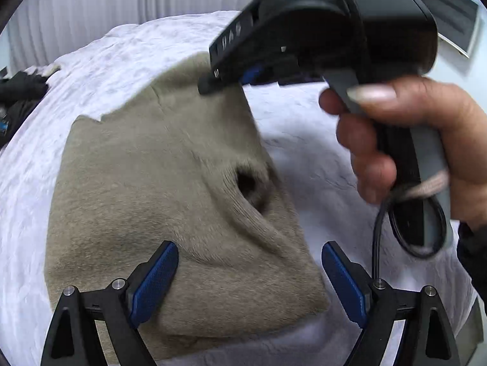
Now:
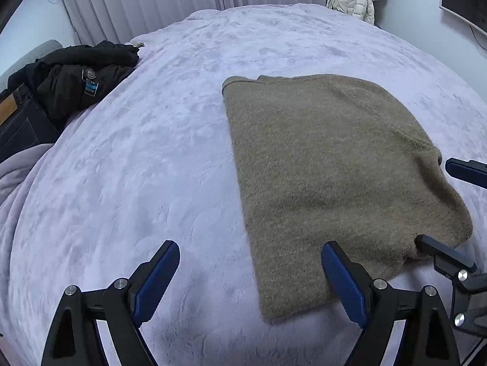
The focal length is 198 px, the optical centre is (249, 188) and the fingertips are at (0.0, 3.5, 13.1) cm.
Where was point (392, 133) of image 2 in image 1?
[186, 155]
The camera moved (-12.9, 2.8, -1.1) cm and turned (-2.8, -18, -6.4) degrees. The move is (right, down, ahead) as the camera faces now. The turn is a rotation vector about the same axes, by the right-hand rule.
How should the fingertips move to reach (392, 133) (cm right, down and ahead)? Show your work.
Same point in image 1: (186, 155)
Lens distortion: too large to triangulate
Estimated depth ≈ 15.0 cm
Right of the camera ≈ 13.9 cm
Down from the camera ≈ -5.4 cm
From the fingertips = (right, down, depth) - fingertips = (13.9, -5.4, 15.0) - (0.0, 3.5, 13.1) = (13.9, -8.9, 1.9) cm
If I closed now, would that point be between the fingertips? no
